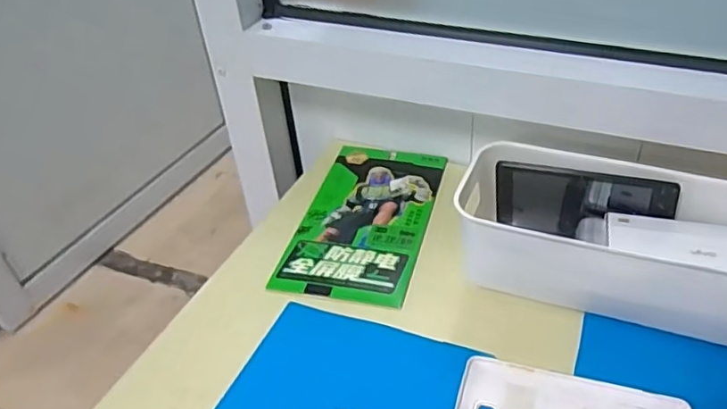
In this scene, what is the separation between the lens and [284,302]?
0.46 metres

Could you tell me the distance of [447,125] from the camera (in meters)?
0.56

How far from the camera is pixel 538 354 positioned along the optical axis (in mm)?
405

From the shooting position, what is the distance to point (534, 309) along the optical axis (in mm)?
430

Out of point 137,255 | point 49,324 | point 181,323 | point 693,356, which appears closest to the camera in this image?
point 693,356

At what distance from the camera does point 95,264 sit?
157.0cm

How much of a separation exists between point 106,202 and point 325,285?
126.5 centimetres

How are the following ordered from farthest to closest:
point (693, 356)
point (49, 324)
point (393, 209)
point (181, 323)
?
point (49, 324), point (393, 209), point (181, 323), point (693, 356)

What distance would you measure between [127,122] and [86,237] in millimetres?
296

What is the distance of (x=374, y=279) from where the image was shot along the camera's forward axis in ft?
1.55

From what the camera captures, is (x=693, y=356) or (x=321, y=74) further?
(x=321, y=74)

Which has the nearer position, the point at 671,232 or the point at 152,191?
the point at 671,232

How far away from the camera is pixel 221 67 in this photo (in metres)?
0.58

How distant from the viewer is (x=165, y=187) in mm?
1692

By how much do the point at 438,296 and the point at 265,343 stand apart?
128 millimetres

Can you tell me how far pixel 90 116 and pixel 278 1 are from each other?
110.5 cm

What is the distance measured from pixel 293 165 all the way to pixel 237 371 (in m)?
0.28

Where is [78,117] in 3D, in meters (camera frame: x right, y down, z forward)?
(-0.650, -0.206, 1.487)

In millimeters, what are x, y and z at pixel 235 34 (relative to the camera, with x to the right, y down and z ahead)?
(-110, -152, 546)

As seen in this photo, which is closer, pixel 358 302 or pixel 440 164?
pixel 358 302

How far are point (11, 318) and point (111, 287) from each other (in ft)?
0.66

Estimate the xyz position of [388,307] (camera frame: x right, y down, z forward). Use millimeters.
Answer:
(21, 76, 454)

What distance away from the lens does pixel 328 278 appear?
476mm
